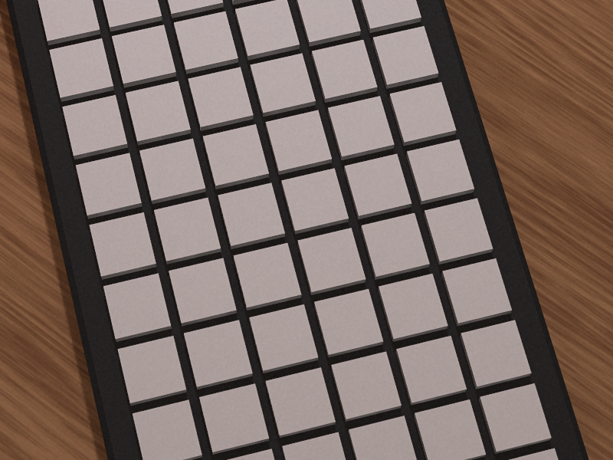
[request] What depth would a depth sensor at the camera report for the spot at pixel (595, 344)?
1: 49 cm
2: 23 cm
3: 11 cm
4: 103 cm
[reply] 1
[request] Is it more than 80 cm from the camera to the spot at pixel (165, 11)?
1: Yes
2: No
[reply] 2
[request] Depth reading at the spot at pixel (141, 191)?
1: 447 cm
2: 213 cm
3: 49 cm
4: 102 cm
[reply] 3
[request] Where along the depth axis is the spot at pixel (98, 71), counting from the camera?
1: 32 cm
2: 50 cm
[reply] 2
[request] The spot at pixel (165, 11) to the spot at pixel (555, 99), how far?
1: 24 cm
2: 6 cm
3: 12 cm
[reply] 3
